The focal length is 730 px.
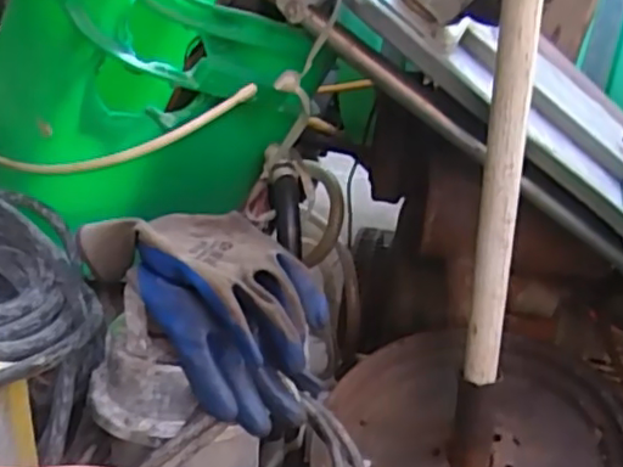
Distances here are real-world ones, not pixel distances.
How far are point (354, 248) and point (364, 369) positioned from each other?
22.0 centimetres

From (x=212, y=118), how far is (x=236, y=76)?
55mm

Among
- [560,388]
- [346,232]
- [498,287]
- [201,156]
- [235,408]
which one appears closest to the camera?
[235,408]

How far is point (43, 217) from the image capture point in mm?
689

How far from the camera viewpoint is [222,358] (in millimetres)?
496

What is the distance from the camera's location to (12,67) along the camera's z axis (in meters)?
0.796

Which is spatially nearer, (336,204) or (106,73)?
(106,73)

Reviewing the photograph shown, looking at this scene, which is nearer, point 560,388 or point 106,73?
point 106,73

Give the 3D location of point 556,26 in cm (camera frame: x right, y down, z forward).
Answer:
(38.2, -32.3, 113.5)

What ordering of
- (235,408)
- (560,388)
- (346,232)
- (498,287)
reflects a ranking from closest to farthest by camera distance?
(235,408), (498,287), (560,388), (346,232)

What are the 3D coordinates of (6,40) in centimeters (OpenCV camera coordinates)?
(-33.9, -21.4, 80.2)

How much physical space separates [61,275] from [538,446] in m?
0.506

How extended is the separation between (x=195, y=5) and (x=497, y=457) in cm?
53.4

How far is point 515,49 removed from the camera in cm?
55.5

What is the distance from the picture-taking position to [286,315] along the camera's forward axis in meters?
0.500

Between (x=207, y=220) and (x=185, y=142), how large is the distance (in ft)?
0.528

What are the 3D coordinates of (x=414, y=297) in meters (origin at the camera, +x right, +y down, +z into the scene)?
(0.125, 0.078, 0.887)

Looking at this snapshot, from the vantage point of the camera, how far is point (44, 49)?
0.706 m

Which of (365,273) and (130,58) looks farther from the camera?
(365,273)

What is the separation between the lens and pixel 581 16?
3.741ft

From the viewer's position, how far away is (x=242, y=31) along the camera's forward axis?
65.9 centimetres

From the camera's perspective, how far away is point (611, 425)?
74.0 cm

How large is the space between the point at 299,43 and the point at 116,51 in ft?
0.579
